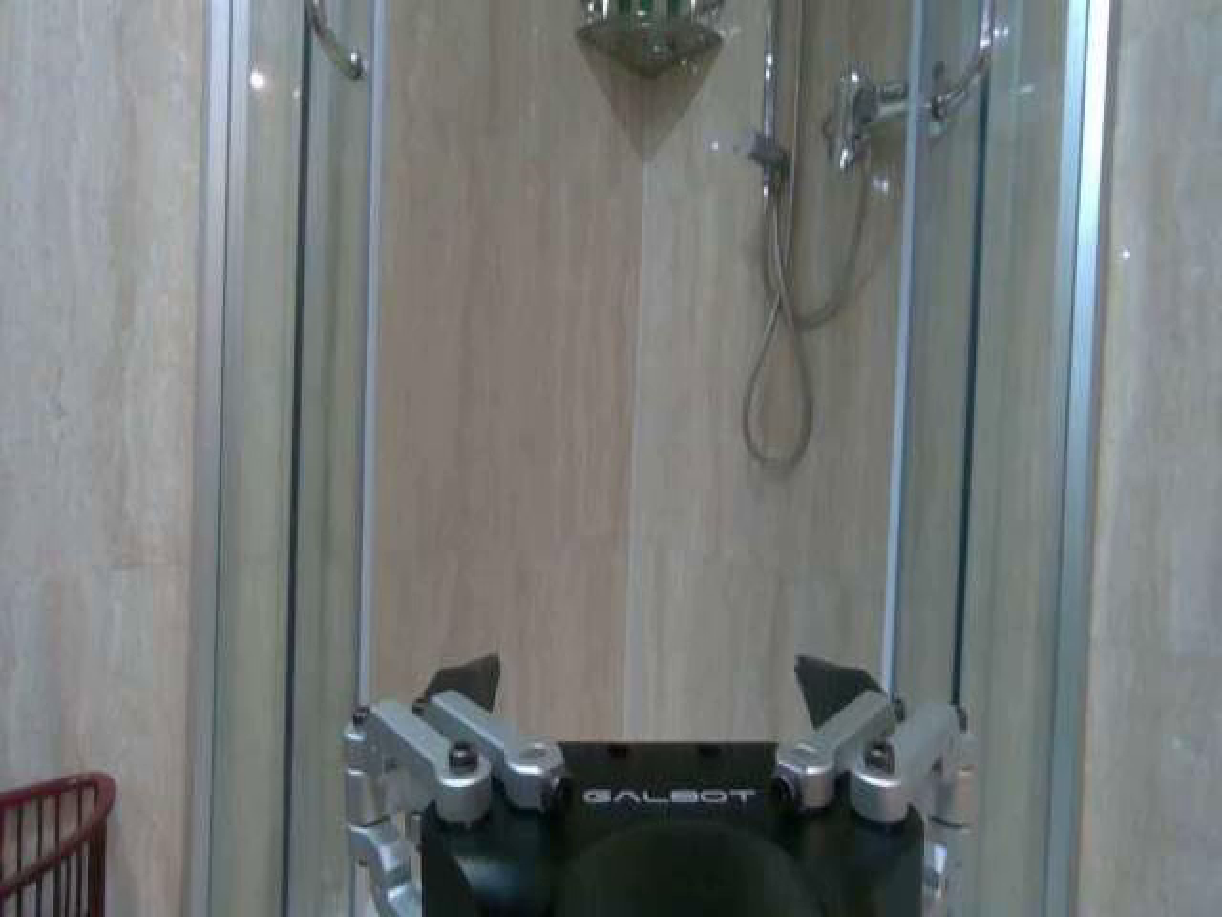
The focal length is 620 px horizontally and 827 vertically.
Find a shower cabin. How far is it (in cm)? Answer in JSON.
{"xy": [545, 415], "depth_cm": 128.6}
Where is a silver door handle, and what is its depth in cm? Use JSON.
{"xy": [346, 58], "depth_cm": 58.4}
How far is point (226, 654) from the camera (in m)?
0.879
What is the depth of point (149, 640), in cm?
85.7
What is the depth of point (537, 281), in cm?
126.3
